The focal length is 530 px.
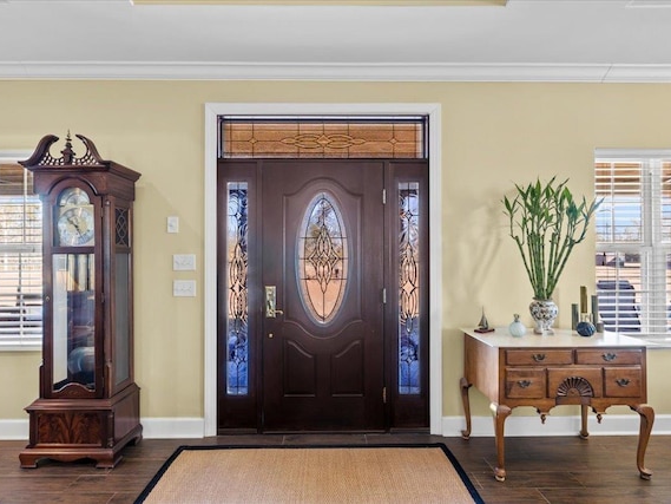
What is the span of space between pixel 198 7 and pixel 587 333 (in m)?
3.15

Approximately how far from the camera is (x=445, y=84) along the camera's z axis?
3964 millimetres

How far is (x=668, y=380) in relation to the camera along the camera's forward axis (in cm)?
401

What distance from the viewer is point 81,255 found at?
11.0ft

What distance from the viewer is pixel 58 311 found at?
337 centimetres

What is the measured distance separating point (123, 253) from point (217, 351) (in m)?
0.98

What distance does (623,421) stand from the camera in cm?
394

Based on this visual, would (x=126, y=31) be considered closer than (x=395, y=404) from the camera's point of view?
Yes

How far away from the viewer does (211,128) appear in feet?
12.7

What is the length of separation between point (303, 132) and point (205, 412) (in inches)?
87.3

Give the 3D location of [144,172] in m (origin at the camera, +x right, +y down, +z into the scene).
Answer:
(-1.41, -0.58, 3.85)

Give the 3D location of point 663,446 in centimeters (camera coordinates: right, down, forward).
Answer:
(228, 136, 372)

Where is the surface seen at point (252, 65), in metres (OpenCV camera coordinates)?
(-0.60, -1.36, 3.83)

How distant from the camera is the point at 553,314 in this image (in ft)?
11.6

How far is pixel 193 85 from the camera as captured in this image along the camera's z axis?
3.89m

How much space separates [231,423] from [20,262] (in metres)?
1.98

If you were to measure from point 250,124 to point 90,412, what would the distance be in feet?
7.51

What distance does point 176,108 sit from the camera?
3.88 metres

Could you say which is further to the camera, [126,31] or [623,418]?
[623,418]

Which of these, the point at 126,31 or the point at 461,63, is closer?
the point at 126,31

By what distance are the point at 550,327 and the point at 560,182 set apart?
3.69 ft
